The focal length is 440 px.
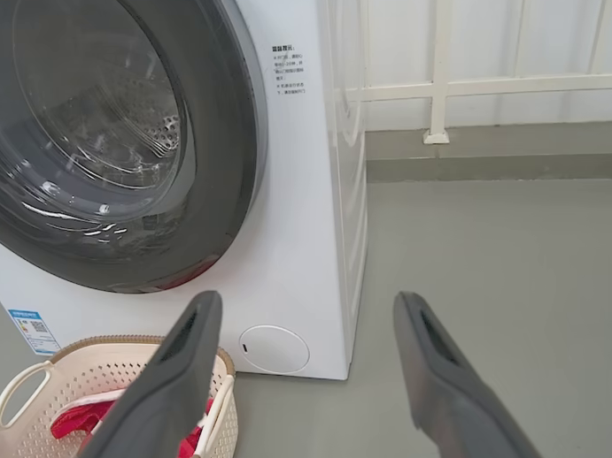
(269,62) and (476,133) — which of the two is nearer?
(269,62)

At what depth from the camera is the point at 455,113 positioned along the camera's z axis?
4.599ft

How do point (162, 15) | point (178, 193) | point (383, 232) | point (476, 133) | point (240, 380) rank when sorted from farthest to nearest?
1. point (476, 133)
2. point (383, 232)
3. point (240, 380)
4. point (178, 193)
5. point (162, 15)

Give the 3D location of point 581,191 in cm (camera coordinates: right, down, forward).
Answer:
(71.1, -9.6, 115.0)

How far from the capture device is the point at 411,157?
1.290m

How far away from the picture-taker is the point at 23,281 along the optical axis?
0.696 m

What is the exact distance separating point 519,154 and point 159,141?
3.342 ft

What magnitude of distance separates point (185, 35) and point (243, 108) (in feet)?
0.270

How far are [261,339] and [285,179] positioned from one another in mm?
273

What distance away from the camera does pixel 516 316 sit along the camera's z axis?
0.787m

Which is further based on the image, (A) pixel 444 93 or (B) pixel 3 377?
(A) pixel 444 93

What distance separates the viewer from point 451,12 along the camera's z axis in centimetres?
124.4

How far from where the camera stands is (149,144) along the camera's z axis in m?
0.575

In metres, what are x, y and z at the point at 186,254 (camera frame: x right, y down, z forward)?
(-0.154, 0.033, 0.550)

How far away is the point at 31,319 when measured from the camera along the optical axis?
2.451ft

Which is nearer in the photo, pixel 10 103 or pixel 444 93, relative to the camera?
pixel 10 103

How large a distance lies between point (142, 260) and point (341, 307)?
0.277 meters

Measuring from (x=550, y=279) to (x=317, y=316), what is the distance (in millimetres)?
532

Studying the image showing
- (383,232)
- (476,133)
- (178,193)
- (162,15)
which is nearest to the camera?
(162,15)

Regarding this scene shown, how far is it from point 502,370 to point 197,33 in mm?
638

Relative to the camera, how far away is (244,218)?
0.506 m

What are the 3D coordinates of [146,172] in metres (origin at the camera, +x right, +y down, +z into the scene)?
(-0.216, -0.075, 0.590)

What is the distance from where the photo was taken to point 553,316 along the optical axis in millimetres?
775
